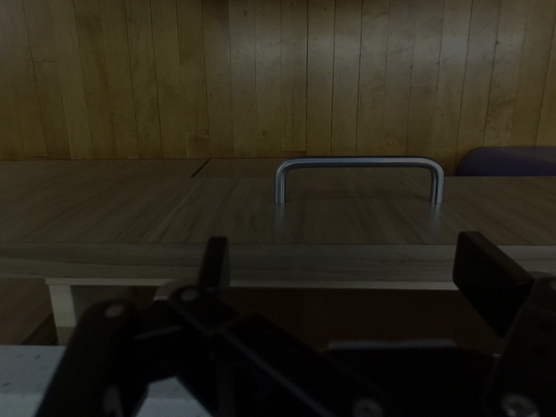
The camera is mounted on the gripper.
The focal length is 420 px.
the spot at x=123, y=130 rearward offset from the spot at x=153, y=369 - 86 centimetres
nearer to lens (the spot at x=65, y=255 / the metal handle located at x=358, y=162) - the spot at x=65, y=255
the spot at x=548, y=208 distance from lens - 29 centimetres
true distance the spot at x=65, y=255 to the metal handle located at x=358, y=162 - 18 centimetres
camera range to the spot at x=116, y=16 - 92 centimetres
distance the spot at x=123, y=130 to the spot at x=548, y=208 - 89 centimetres
